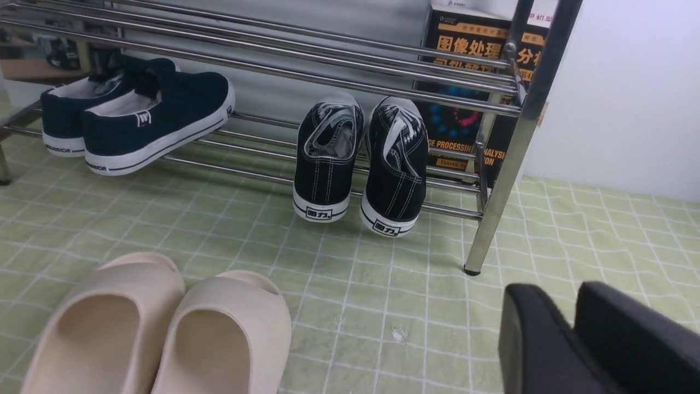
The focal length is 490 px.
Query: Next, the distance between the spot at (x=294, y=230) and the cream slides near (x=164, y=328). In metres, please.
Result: Roughly 0.238 metres.
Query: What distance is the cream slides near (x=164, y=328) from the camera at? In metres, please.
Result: Roughly 0.476 metres.
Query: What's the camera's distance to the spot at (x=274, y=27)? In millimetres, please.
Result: Roughly 786 millimetres.
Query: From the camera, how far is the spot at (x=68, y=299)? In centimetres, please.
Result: Roughly 45.2 centimetres.
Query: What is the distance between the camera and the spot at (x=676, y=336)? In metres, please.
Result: Roughly 0.087 metres.
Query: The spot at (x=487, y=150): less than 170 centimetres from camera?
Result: Yes.
